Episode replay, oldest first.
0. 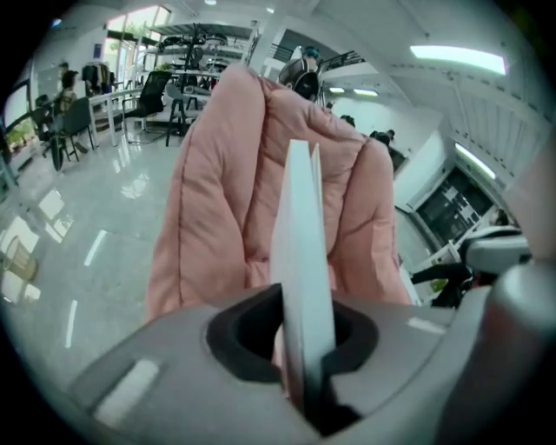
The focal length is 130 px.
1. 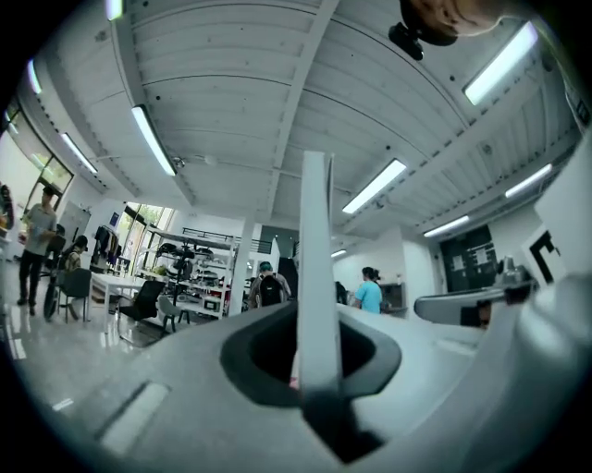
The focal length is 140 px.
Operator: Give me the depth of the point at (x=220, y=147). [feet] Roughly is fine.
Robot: 5 ft.
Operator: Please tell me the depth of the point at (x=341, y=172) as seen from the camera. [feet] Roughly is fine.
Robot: 7 ft.
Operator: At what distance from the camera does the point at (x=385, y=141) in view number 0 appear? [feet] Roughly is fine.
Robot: 7 ft.
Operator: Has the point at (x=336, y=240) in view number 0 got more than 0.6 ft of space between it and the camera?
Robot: Yes.
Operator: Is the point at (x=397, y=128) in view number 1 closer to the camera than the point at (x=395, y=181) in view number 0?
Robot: Yes.
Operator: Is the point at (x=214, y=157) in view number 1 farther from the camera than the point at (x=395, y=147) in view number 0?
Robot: No.
